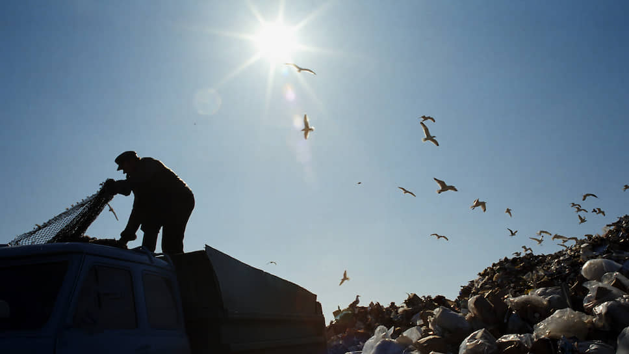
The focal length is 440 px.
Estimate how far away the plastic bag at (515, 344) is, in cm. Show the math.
Opposite edges: (496, 340), (534, 340)
True span ≈ 37.3 cm
Span in pixels = 534 − 496 = 38 px
Distance = focal length × true span / span in pixels = 440 × 37.3 / 38 = 431.9 cm
